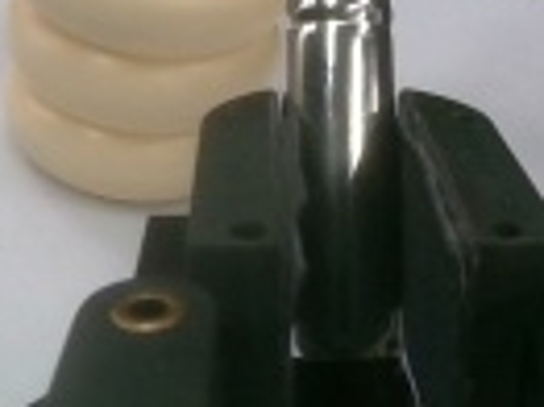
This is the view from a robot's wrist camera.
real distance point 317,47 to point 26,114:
25.5cm
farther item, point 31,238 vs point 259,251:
Point 31,238
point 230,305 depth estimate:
7.5cm
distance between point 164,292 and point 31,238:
25.6cm
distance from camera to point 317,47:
8.7cm
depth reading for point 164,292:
7.2cm
